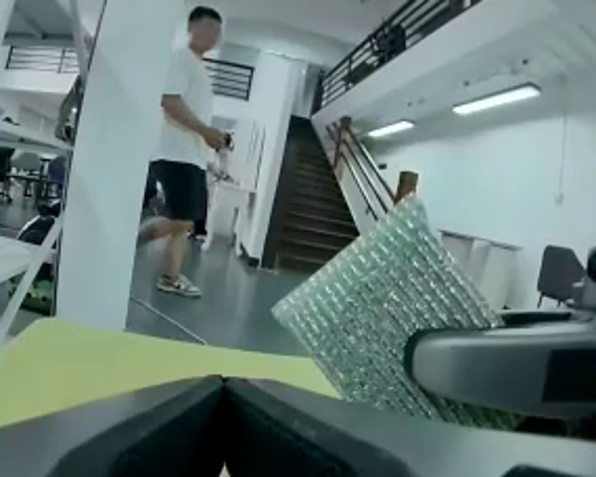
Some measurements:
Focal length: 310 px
Tell me how far into the scene the scrubber at 394,325 sits, measured from the camera.
[1] 0.14 m [2] 0.21 m [3] 0.10 m
=> [1] 0.14 m
depth from camera for the point at 17,270
[1] 0.71 m [2] 1.36 m
=> [1] 0.71 m
Which sits in front relative to the camera, the point at 231,306 or the point at 316,82?
[1] the point at 316,82 [2] the point at 231,306
=> [2] the point at 231,306
Need depth of the point at 419,61 from the camera.
[1] 3.27 m [2] 2.17 m
=> [1] 3.27 m
In this image, is the point at 318,80 over 9.7 m away from the camera?
[1] No [2] Yes
=> [1] No
Is the point at 3,335 or is the point at 224,118 the farther one from the camera?
[1] the point at 224,118 [2] the point at 3,335
=> [1] the point at 224,118
